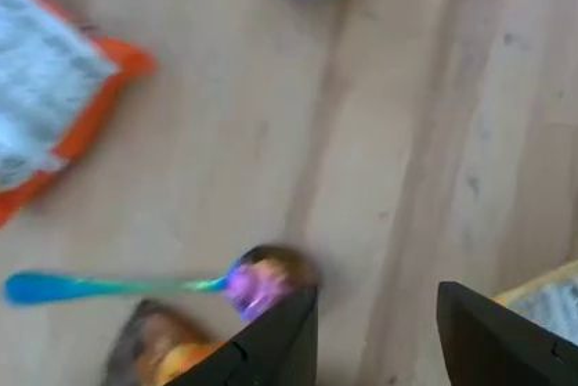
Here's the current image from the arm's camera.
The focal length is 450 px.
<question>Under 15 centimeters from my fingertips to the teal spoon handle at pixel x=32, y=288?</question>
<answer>Nope</answer>
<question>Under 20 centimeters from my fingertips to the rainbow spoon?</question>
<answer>Yep</answer>
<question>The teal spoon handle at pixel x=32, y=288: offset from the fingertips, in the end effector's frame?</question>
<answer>Left: 16.6 centimeters, down: 5.6 centimeters and forward: 10.6 centimeters</answer>
